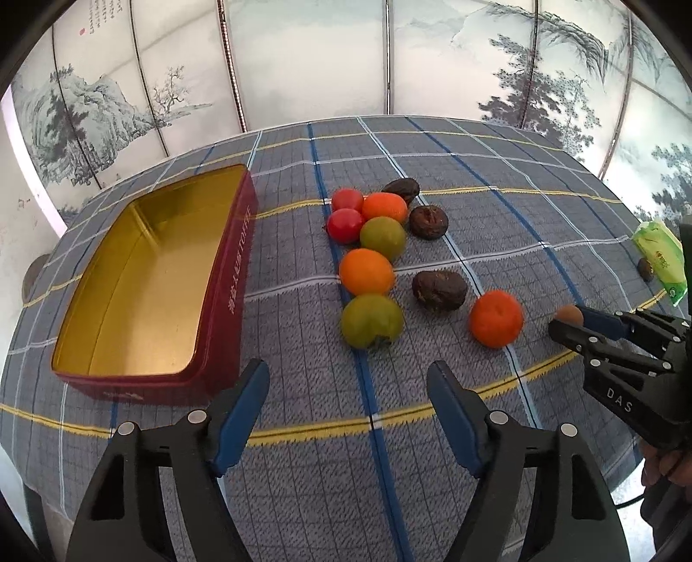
proximity winner the spot at (357, 489) vs the spot at (174, 311) = the spot at (357, 489)
the spot at (425, 408) distance from lens = 141 mm
estimated depth of the spot at (344, 77) = 637 mm
the spot at (563, 294) distance from lens = 182 mm
estimated depth of the spot at (453, 405) = 80 mm
estimated 3D distance, the spot at (344, 77) to the spot at (357, 489) = 942 mm
